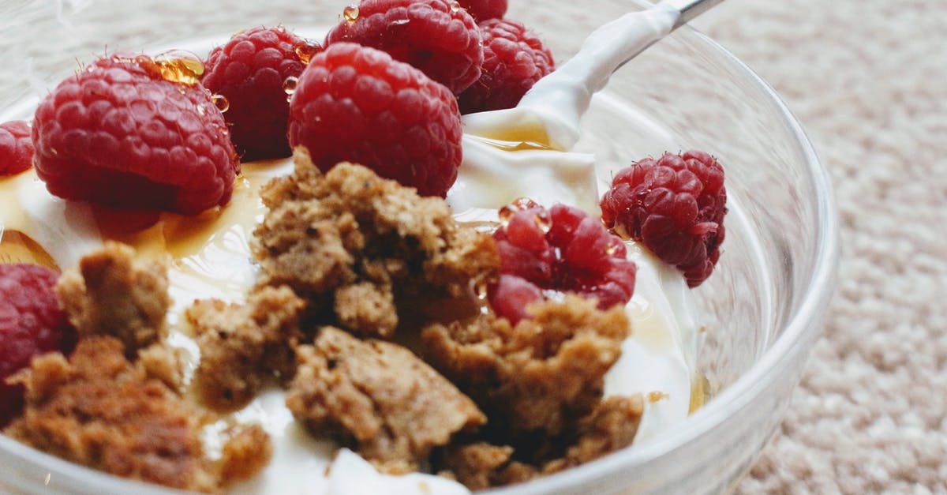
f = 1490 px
[request] What would you say the width of the fresh raspberry seen at (x=136, y=138) is? In centimetres, please. No need to be exact. Return JSON.
[reply] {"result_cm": 2}
[request] distance from the fresh raspberry seen at (x=136, y=138) to the biscuit crumb seen at (x=364, y=245)? In centimetres, please. No need to be exact. Return JSON.
[reply] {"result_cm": 3}
